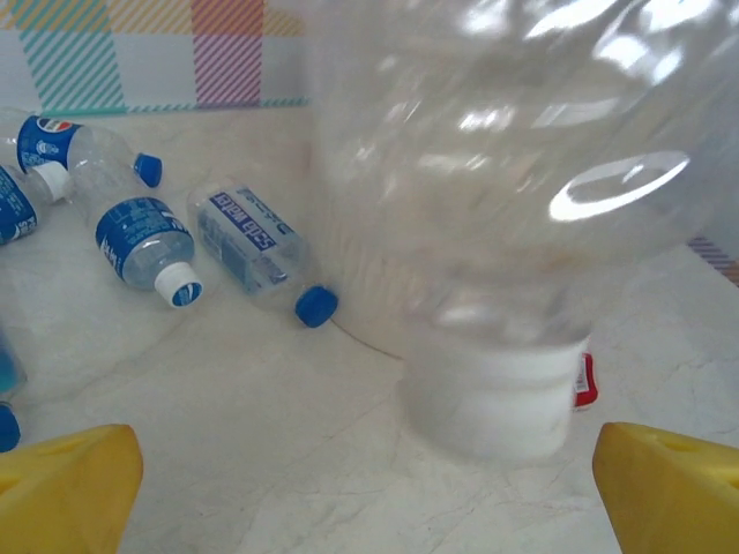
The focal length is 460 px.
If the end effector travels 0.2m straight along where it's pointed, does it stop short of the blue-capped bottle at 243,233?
Yes

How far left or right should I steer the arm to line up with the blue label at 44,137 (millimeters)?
left 281

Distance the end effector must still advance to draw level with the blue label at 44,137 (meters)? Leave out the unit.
0.344

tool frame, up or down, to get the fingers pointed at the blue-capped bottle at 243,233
down

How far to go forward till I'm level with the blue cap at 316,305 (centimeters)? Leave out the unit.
24.6

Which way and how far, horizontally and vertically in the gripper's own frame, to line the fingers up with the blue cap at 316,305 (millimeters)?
left 36, down 104

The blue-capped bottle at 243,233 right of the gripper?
No

